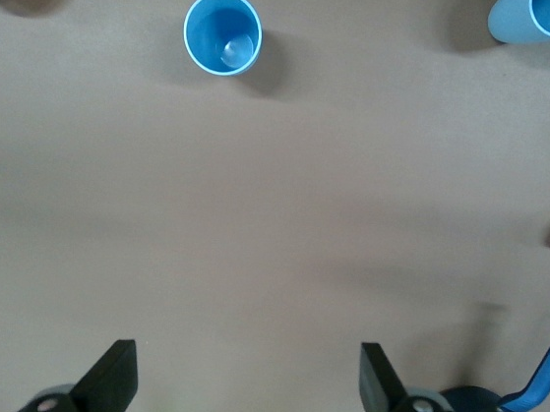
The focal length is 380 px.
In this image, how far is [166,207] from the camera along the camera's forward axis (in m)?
0.538

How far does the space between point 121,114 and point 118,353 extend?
0.436m

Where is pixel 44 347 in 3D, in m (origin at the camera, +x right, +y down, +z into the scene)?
(-0.370, 0.228, 0.604)

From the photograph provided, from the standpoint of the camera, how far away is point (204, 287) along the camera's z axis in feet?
1.867

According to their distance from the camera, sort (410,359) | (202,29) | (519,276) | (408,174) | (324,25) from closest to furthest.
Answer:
(202,29)
(324,25)
(408,174)
(519,276)
(410,359)

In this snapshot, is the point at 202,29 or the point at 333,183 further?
the point at 333,183

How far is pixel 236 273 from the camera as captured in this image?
0.562 meters

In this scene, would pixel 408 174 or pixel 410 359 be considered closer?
pixel 408 174

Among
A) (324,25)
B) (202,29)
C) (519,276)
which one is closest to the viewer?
(202,29)

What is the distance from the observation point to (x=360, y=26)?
47.3 cm

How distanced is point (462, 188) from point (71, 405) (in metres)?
0.529

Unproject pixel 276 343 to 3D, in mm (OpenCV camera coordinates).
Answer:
(3, 216, 592)

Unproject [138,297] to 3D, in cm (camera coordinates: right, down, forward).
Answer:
(-20.8, 13.9, 57.6)

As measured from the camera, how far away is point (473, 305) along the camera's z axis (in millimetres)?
566

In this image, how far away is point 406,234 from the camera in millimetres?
540

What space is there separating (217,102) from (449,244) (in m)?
0.379

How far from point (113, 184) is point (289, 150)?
0.249 meters

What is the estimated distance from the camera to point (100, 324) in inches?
23.25

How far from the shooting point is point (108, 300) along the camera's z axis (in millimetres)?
579

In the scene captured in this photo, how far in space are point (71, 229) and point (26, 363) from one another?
257 mm

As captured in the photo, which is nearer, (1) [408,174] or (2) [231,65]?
(2) [231,65]

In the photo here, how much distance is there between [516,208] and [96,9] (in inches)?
24.18

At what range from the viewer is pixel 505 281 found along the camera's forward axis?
1.822 feet
